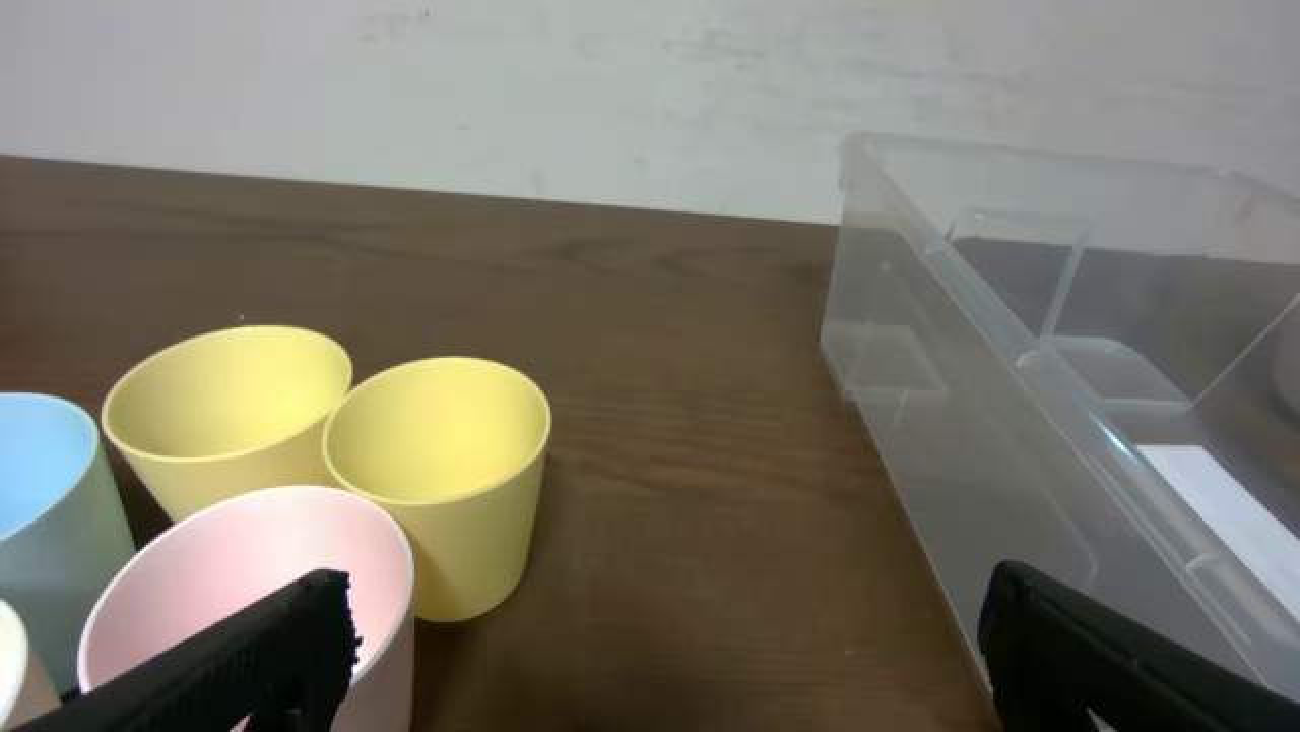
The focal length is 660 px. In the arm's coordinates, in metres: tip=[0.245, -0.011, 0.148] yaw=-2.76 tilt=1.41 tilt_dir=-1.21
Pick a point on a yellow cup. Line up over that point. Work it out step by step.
Yellow cup: at (439, 428)
Where the gripper would land: below the image
Offset right in the image: about -0.076 m
Offset up in the image: about 0.150 m
Image right, in the arm's axes = (cos(yaw), sin(yaw)) = (cos(-2.76), sin(-2.76)) = (-0.928, -0.372)
Image up, in the arm's axes = (-sin(yaw), cos(yaw)) = (0.372, -0.928)
Move = offset right * image right + offset up * image up = -0.076 * (-0.928, -0.372) + 0.150 * (0.372, -0.928) = (0.126, -0.111) m
Target = tip + move = (0.245, -0.011) + (0.126, -0.111) = (0.371, -0.122) m
Length of the move = sqrt(0.126^2 + (-0.111)^2) = 0.168 m
Lined up already (within 0.02 m)? 0.168 >= 0.02, so no
